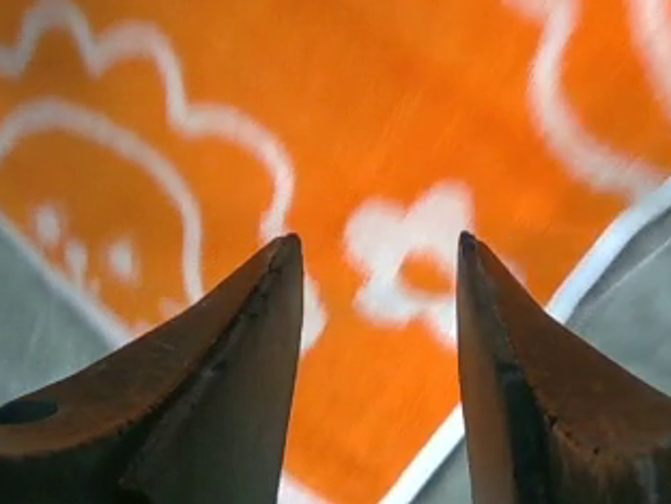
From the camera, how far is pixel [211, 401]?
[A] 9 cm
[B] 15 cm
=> [A] 9 cm
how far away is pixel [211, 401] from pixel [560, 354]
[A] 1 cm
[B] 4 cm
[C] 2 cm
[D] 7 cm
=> [B] 4 cm
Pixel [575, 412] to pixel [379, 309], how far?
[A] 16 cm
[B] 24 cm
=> [A] 16 cm
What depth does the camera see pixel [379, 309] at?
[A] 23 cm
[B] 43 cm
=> [A] 23 cm
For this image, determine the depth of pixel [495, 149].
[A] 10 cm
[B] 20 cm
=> [B] 20 cm
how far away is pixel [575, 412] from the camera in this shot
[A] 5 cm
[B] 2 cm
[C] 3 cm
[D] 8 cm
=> [D] 8 cm
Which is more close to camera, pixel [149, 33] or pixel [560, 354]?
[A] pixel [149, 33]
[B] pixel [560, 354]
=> [B] pixel [560, 354]
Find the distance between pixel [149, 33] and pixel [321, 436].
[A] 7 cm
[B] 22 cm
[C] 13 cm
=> [C] 13 cm
